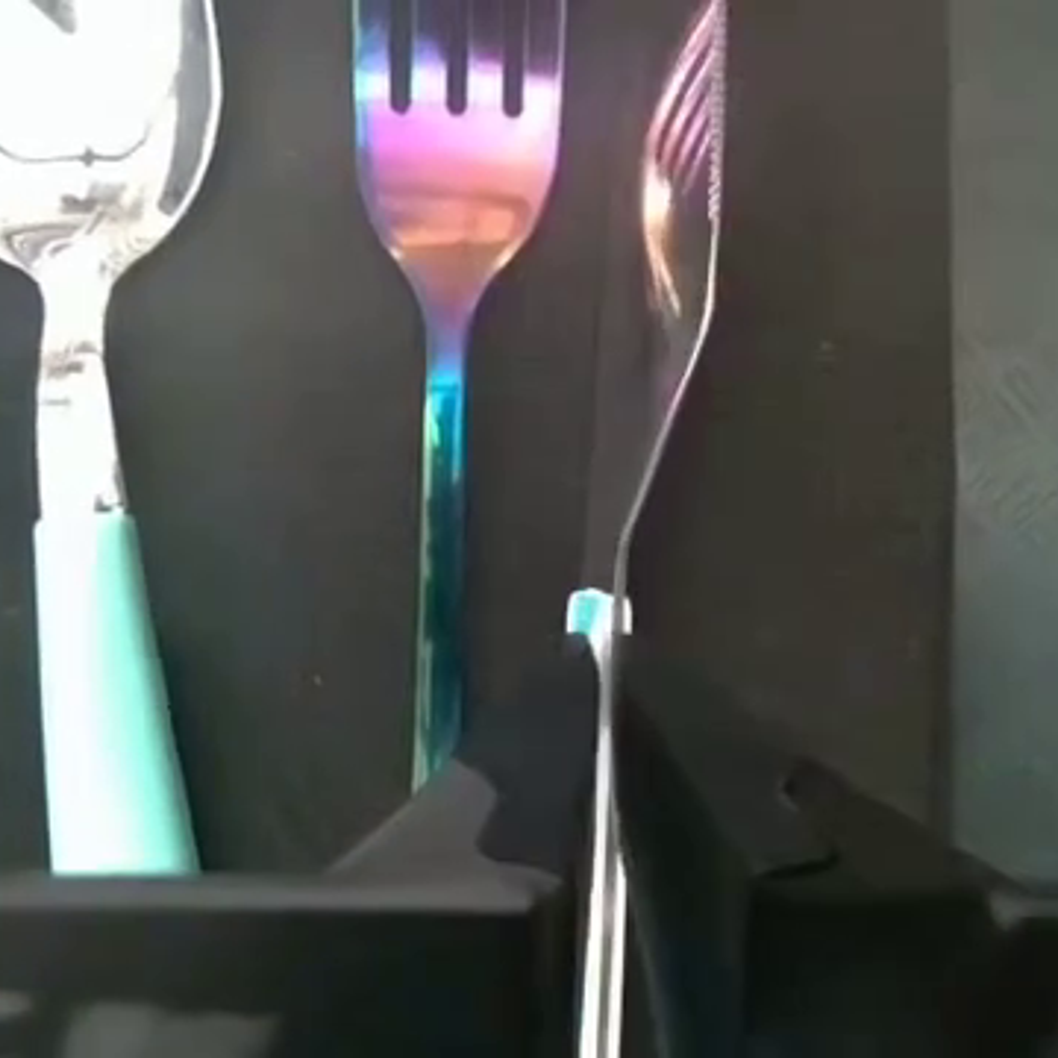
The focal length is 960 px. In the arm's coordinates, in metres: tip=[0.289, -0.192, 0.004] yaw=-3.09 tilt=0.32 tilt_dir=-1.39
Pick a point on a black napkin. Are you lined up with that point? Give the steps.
Black napkin: at (844, 351)
Going straight down, the gripper lands at: (612, 686)
Gap right in the image ~ 0.026 m
Gap up in the image ~ 0.039 m
Image right, in the arm's axes = (cos(yaw), sin(yaw)) = (cos(-3.09), sin(-3.09)) = (-0.999, -0.052)
Image up, in the arm's axes = (-sin(yaw), cos(yaw)) = (0.052, -0.999)
Move = gap right * image right + gap up * image up = 0.026 * (-0.999, -0.052) + 0.039 * (0.052, -0.999) = (-0.024, -0.040) m
Goal = tip + move = (0.289, -0.192) + (-0.024, -0.040) = (0.265, -0.232) m
Length of the move = sqrt((-0.024)**2 + (-0.040)**2) = 0.047 m
Lined up (within 0.02 m)? 0.047 >= 0.02, so no
